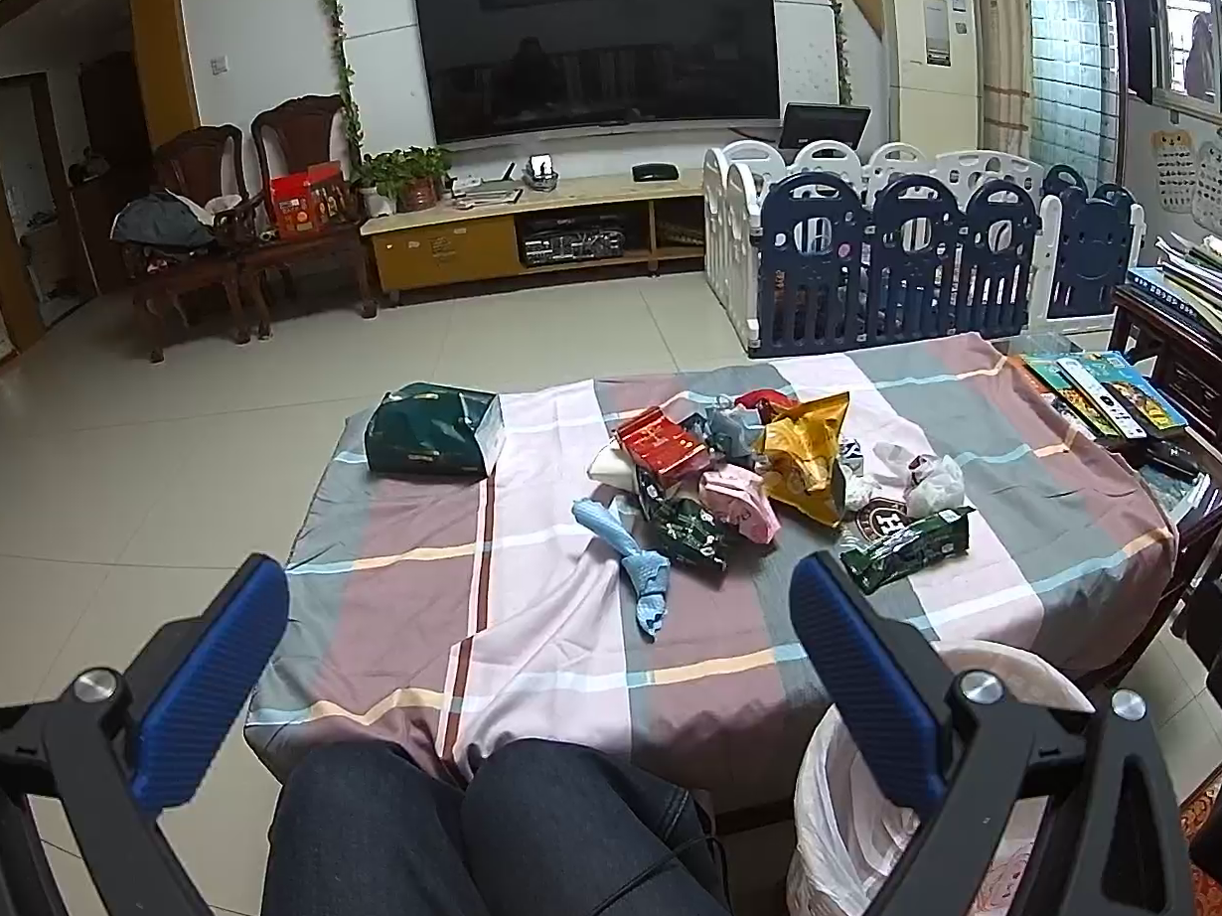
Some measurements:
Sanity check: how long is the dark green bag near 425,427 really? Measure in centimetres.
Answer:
Roughly 16.7 centimetres
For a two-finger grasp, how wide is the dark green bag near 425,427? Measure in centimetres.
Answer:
Roughly 10.7 centimetres
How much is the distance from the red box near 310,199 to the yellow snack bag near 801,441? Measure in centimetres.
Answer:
Roughly 236.1 centimetres
